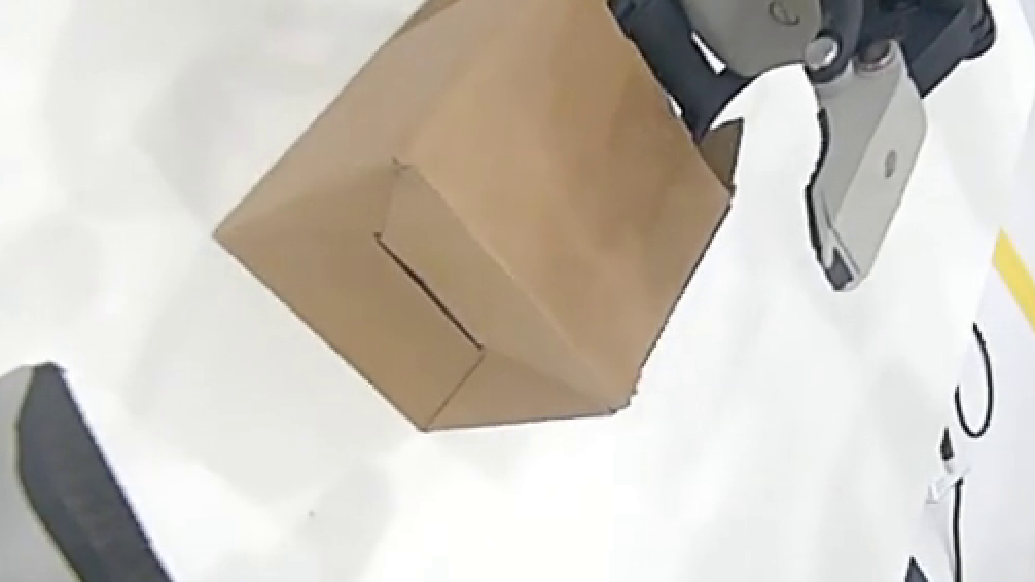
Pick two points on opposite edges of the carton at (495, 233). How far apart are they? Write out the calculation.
True span ≈ 11.1 cm
Edge pixels: (362, 375), (649, 72)
Apparent span = √((649 - 362)² + (375 - 72)²) = 417 px
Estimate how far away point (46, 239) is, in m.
0.216
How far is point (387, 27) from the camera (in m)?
0.290
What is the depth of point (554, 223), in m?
0.225
